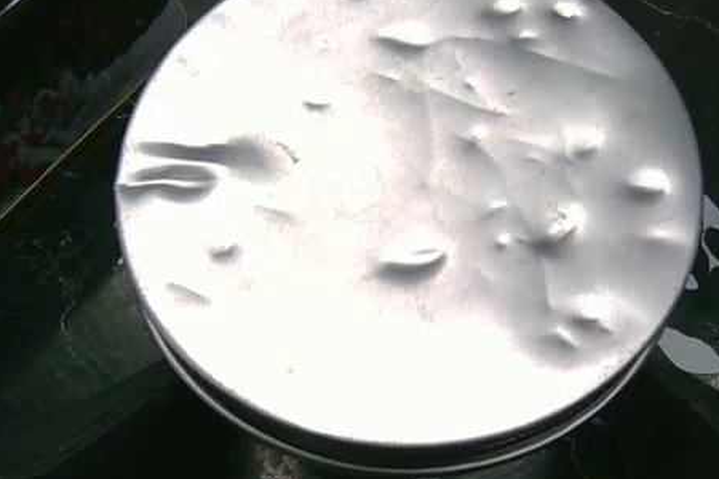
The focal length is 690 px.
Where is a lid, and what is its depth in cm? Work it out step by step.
Pixel: (411, 171)
Edge pixels: (117, 194), (700, 194)
Size in the image = 700 - 117 = 583 px
True size ≈ 7.9 cm
Depth = focal length * true size / size in the image = 690 * 7.9 / 583 = 9.3 cm
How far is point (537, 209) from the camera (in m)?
0.09
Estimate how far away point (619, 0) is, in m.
0.19
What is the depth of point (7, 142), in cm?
15.0
